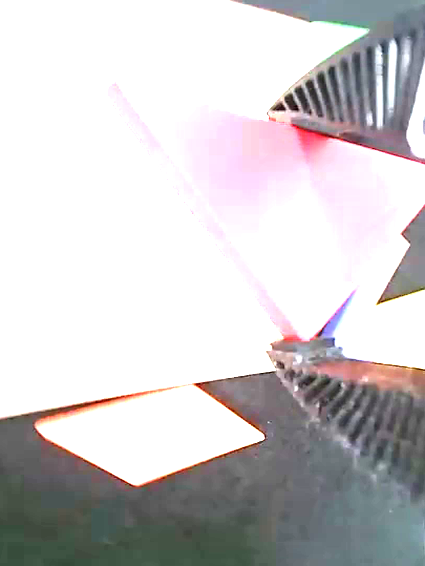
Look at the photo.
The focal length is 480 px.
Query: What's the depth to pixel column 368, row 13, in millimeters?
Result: 216
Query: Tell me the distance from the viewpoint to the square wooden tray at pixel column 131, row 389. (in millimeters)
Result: 147
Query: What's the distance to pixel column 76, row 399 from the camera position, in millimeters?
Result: 141
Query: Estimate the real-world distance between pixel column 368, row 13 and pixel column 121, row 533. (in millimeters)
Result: 234
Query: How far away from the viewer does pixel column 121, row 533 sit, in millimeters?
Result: 156
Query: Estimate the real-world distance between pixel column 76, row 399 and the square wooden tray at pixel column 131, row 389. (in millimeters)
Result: 17
